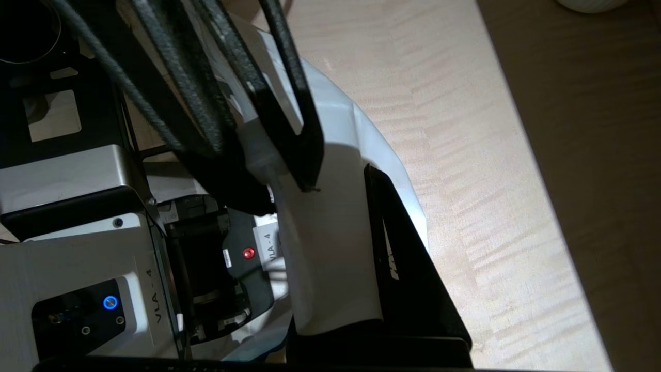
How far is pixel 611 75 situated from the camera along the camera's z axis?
28.3cm

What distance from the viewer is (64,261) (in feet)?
0.825

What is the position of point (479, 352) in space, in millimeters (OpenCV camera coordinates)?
(114, 130, 255)

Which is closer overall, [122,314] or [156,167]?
[122,314]

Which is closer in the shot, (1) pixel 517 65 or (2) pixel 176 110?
(2) pixel 176 110

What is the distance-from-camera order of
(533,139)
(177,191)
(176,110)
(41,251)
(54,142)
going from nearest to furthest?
(176,110), (41,251), (533,139), (54,142), (177,191)

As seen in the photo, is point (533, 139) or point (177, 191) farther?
point (177, 191)

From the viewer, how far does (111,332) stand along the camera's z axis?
1.273ft

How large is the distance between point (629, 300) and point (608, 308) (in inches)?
0.74

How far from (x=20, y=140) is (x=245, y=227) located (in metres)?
0.436

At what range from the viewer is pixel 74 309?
382 mm

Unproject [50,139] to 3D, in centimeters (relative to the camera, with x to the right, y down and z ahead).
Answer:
(-33.2, -5.4, 39.0)

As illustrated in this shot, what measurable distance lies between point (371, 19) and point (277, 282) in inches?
24.37

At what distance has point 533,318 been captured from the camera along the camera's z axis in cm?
26.0

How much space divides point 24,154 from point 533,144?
0.536 meters

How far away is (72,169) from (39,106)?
0.306 ft

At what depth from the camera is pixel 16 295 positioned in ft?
0.667

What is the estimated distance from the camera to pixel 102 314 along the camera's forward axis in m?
0.391

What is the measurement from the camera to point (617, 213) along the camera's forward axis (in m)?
0.271

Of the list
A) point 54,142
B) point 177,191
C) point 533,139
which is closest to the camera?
point 533,139

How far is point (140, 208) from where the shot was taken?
0.409 meters

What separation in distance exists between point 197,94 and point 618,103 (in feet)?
1.157

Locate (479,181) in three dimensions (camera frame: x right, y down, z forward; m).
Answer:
(0.119, -0.003, 0.269)
